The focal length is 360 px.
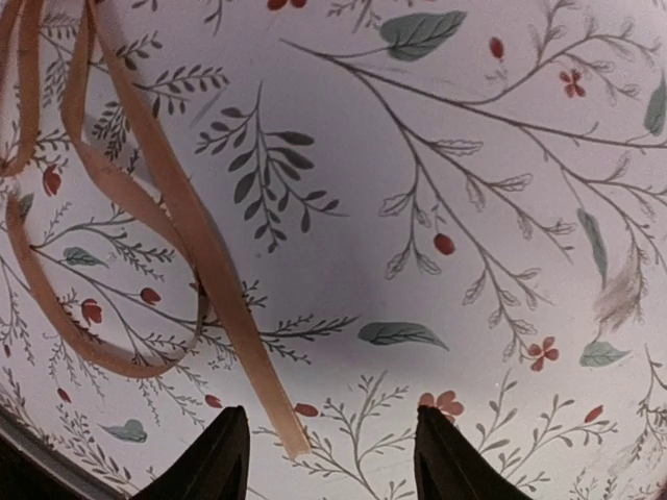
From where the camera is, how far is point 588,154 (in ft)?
0.343

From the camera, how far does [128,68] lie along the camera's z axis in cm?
10.6

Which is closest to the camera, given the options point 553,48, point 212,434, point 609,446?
point 212,434

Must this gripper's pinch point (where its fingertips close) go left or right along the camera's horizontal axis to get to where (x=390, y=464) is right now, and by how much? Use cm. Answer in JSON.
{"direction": "right", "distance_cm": 2.4}

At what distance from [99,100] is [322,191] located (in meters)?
0.093

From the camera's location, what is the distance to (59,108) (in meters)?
0.108

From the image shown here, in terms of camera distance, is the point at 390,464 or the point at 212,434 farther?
the point at 390,464

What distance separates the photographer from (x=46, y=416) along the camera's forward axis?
0.132m

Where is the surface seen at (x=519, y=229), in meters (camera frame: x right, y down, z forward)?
(0.065, -0.005, 0.110)

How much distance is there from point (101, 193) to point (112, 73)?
0.046 meters

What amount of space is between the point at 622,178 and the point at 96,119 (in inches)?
8.05

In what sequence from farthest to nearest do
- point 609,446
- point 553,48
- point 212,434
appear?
point 609,446, point 553,48, point 212,434

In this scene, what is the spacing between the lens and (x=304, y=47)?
104mm

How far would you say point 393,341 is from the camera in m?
0.117

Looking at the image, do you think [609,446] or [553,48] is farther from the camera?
[609,446]

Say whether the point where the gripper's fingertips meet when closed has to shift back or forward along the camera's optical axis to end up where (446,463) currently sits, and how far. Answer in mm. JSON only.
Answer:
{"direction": "back", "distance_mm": 28}

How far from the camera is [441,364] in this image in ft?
0.387

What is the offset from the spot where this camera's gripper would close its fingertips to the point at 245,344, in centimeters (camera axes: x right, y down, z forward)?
(-3.0, -1.7, 2.5)

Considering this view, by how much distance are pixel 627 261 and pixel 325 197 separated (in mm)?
125

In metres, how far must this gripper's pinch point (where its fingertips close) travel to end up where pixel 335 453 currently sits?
0.045

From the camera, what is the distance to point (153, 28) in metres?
0.103

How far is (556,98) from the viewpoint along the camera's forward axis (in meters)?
0.102

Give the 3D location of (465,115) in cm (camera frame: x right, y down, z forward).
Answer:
(4.4, -4.2, 10.5)

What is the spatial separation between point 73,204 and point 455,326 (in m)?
0.151

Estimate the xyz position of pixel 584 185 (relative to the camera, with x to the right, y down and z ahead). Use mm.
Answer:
(93, -22, 106)

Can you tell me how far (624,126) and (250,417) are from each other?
18.7cm

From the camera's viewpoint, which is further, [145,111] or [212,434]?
[145,111]
